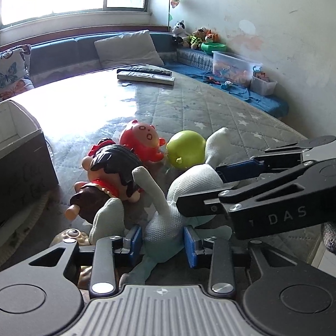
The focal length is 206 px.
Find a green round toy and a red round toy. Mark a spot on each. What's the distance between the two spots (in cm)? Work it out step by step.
Green round toy: at (185, 149), depth ≈ 22.4 cm
Red round toy: at (141, 140), depth ≈ 22.5 cm
Difference across the image ≈ 5.0 cm
Depth difference = 22.5 - 22.4 = 0.1 cm
Distance = sqrt(difference across the image^2 + depth difference^2) = sqrt(5.0^2 + 0.1^2) = 5.0 cm
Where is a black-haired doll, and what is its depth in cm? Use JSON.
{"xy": [112, 168], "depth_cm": 17.7}
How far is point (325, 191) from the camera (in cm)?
7.2
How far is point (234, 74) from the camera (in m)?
1.570
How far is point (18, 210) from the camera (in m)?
0.181
